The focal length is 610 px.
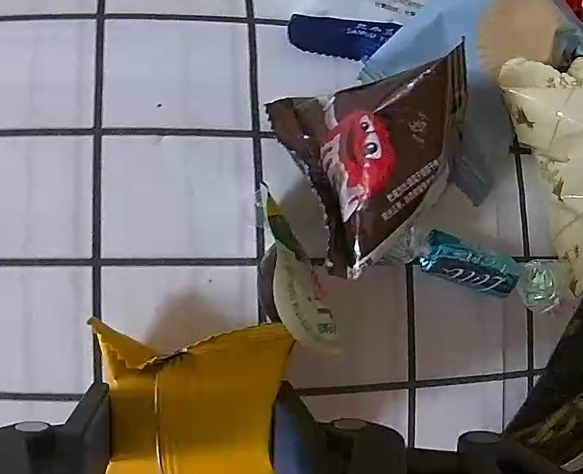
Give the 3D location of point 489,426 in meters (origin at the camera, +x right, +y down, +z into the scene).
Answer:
(0.068, 0.062, 0.191)

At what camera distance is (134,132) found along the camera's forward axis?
0.568ft

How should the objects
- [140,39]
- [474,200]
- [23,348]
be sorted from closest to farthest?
[23,348] < [140,39] < [474,200]

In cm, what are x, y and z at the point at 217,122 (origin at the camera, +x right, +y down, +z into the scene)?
(-2.2, -3.5, 18.0)

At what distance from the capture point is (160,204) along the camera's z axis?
0.565 feet

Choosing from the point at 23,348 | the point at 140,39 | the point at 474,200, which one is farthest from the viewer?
the point at 474,200

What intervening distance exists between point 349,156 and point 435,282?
6.1 cm

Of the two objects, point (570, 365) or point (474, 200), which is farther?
point (474, 200)

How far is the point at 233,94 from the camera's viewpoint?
0.182 metres

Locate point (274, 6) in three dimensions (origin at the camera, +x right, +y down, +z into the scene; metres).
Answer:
(-0.004, -0.075, 0.190)

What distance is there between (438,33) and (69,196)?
0.121 m

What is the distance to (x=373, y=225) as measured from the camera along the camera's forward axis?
15.0 cm

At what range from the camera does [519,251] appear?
0.662 ft

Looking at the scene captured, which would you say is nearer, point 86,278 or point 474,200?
point 86,278

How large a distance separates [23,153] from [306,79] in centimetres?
9.0

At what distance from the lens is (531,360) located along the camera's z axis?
19.8 centimetres

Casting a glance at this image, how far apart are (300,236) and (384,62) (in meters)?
0.062

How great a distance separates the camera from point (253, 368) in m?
0.136

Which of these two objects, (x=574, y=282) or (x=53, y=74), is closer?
(x=53, y=74)

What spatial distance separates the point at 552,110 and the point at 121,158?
13.1 cm

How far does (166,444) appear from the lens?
12.9 cm

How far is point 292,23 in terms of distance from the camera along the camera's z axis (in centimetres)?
18.2
